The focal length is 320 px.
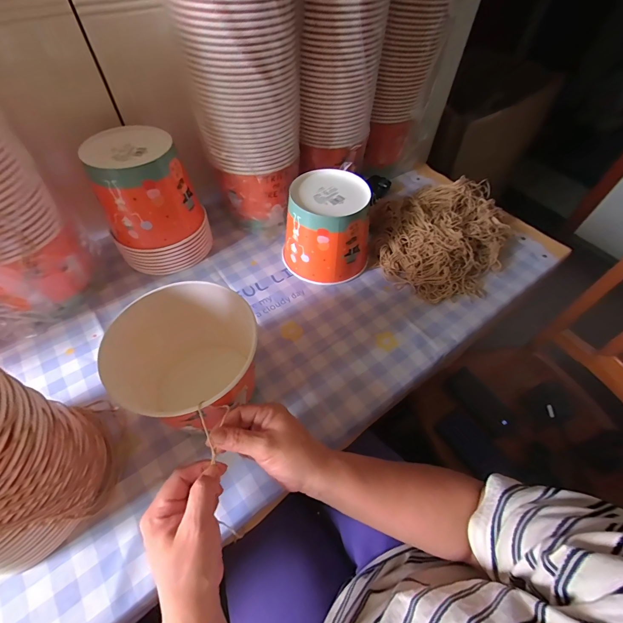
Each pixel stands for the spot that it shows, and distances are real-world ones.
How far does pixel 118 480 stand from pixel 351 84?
0.650 m

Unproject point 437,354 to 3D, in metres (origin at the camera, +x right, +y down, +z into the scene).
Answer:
(0.195, 0.066, 0.498)

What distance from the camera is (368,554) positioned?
1.480 ft

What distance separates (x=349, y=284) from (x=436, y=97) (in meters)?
0.805

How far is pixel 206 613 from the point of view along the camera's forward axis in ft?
0.837

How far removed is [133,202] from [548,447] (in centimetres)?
95.1

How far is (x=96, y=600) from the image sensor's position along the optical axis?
0.320 m

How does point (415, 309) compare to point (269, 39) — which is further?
point (415, 309)

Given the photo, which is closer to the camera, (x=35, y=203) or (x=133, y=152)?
(x=35, y=203)

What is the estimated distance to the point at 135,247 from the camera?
1.765 feet

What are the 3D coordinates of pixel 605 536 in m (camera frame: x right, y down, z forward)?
(0.207, 0.158, 0.226)

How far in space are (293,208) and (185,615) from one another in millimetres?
479

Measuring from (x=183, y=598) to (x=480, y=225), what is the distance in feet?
2.219

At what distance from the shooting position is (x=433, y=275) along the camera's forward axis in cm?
55.8

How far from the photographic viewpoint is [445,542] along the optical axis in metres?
0.331

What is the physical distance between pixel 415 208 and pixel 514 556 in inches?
20.21

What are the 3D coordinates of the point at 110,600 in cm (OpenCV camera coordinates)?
(-20.0, 28.7, 31.9)

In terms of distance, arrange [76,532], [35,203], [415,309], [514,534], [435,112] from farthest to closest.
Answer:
1. [435,112]
2. [415,309]
3. [35,203]
4. [76,532]
5. [514,534]

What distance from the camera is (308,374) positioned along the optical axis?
47.5 centimetres

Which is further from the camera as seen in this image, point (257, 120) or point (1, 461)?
point (257, 120)

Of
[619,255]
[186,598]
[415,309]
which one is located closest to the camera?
[186,598]

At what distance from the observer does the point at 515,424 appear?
2.366 feet

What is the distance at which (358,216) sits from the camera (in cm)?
50.2
